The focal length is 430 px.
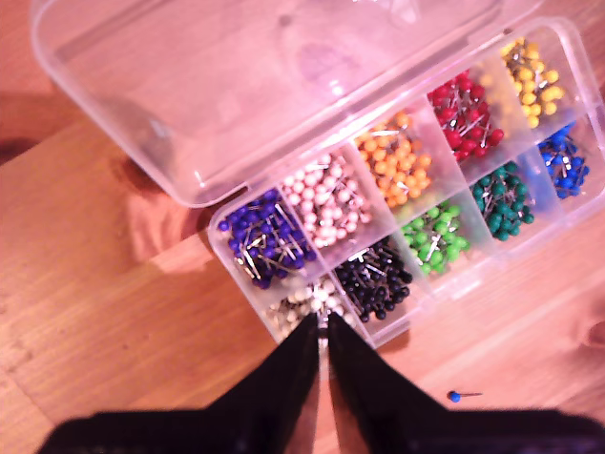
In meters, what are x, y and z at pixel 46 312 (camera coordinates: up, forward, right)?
(-0.028, 0.141, -0.083)

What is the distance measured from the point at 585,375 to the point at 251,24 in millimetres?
188

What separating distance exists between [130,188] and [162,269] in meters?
0.028

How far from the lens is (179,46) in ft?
0.429

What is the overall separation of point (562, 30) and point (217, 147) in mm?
114

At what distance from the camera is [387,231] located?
0.454 ft

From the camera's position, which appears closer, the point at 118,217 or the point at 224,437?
the point at 224,437

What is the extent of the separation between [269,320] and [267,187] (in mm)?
44

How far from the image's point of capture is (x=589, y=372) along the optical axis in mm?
179

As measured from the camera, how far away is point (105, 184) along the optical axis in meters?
0.136

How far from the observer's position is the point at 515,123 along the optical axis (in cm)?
13.6

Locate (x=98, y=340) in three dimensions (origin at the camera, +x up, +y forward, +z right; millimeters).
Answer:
(-38, 145, -68)

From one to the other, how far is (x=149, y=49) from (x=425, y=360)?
144mm

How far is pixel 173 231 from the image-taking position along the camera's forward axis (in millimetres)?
142

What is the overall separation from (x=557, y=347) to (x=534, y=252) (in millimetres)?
44

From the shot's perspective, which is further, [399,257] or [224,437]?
[399,257]

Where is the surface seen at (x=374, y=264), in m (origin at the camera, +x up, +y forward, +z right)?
(-0.013, 0.145, 0.024)

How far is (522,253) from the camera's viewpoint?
0.484 ft

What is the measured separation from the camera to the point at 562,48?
13.6cm

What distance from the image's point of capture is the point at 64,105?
0.425ft

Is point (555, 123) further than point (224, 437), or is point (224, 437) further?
point (555, 123)
